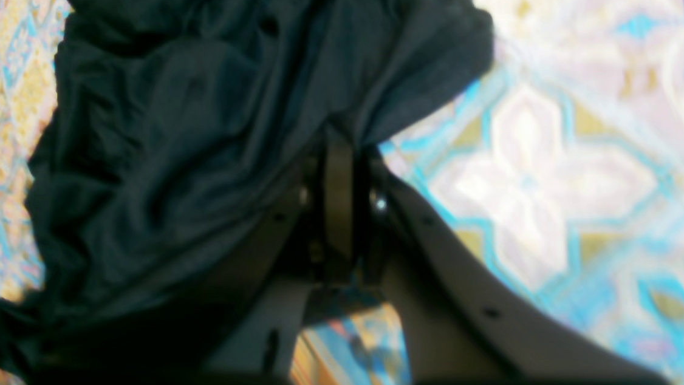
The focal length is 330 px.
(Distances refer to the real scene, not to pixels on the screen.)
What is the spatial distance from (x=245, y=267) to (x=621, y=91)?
0.166 m

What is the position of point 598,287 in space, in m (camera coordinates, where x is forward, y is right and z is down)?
(0.135, 0.106, 0.039)

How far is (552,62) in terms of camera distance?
0.493ft

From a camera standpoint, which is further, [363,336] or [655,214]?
[363,336]

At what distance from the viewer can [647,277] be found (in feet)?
0.422

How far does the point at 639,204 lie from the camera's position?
13.2 cm

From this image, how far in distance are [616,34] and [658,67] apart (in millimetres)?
22

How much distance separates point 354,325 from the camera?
0.593 ft

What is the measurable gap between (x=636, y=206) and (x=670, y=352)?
5.6 cm

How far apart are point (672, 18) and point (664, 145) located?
5.3 centimetres

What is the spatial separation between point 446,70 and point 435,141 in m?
0.034

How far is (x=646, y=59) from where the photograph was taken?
0.134 metres

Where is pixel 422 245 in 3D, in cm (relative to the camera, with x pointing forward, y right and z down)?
(7.2, 1.8, 1.1)

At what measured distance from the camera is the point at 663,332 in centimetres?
12.5

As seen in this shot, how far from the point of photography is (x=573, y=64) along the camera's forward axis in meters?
0.146

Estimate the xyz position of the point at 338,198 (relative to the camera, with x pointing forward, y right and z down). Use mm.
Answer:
(96, -1, 2)

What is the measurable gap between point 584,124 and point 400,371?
0.475 feet

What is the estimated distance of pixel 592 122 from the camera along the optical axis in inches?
5.58

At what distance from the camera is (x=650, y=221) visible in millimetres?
130
